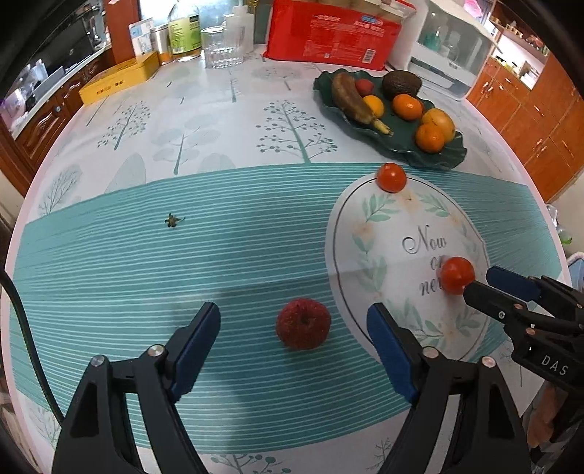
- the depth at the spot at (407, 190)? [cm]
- 20.7 cm
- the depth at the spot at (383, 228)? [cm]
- 18.3 cm
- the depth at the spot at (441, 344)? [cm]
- 14.3 cm
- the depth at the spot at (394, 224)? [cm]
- 18.6 cm
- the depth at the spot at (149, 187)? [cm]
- 17.7 cm
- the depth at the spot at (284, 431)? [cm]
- 11.0 cm
